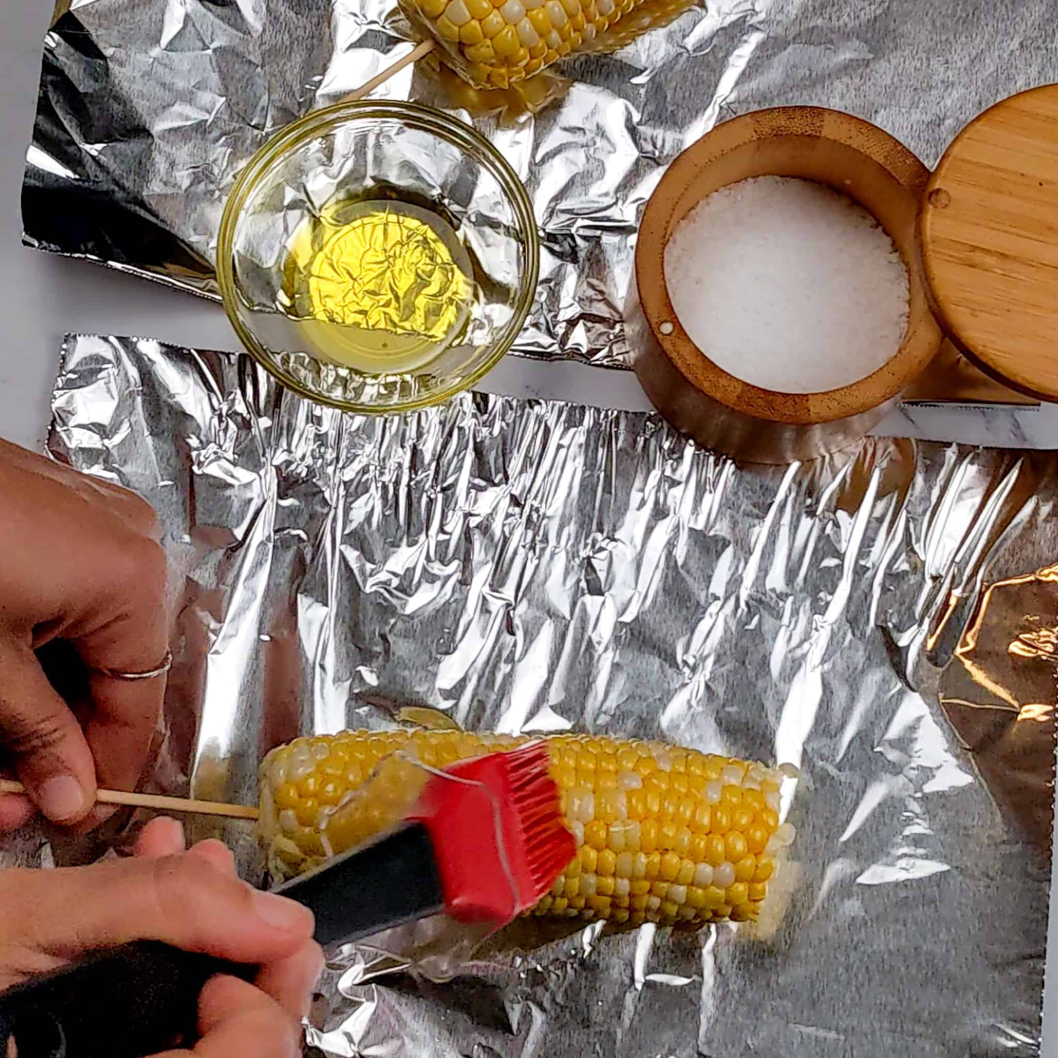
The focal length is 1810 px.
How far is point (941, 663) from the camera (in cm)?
55.7
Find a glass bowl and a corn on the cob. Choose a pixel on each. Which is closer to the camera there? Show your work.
Glass bowl: at (379, 257), depth ≈ 56.7 cm
Corn on the cob: at (608, 810), depth ≈ 50.7 cm
Depths: 50.7 < 56.7
Closer: corn on the cob
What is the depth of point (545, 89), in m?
0.569
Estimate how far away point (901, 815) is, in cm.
55.1
